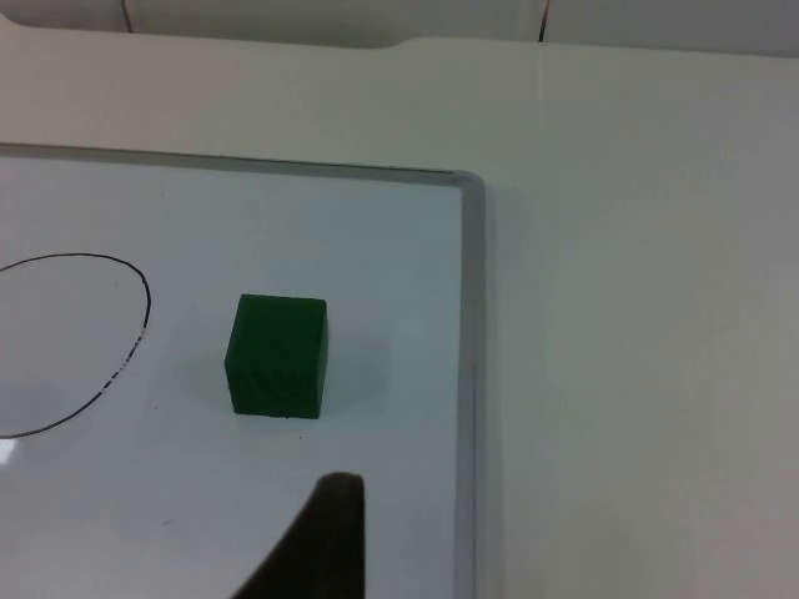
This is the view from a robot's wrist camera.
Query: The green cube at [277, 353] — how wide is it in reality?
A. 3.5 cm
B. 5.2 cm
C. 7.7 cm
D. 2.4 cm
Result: B
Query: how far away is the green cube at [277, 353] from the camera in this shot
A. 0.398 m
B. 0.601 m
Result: A
